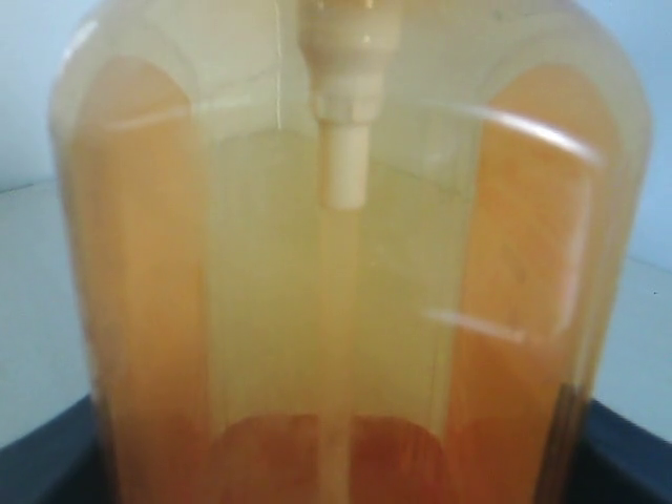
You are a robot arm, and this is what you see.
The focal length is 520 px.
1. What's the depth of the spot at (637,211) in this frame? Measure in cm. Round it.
39 centimeters
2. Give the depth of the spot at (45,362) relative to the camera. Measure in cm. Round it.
30 centimeters
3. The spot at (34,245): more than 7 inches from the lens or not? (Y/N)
Y
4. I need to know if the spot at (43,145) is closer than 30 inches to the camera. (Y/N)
Y
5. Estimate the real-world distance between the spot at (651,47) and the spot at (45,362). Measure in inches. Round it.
17 inches
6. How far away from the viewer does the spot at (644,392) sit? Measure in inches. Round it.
11 inches
